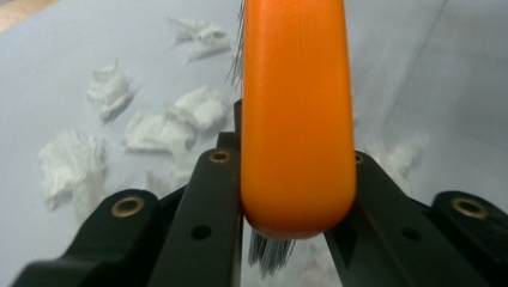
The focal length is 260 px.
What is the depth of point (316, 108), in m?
0.065
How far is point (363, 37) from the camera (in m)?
0.264
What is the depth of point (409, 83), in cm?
23.1
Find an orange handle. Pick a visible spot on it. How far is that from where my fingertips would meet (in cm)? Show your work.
Where the fingertips would meet: pixel (265, 132), depth ≈ 10.8 cm
Orange handle: pixel (298, 169), depth ≈ 6.3 cm
Ahead = object depth - fingertip depth = 6.3 - 10.8 = -4.5 cm
Right of the fingertips ≈ 0.6 cm
Down from the fingertips ≈ 1.1 cm
Total distance = √(ahead² + right² + down²) = √((-4.5)² + 0.6² + 1.1²) = 4.7 cm
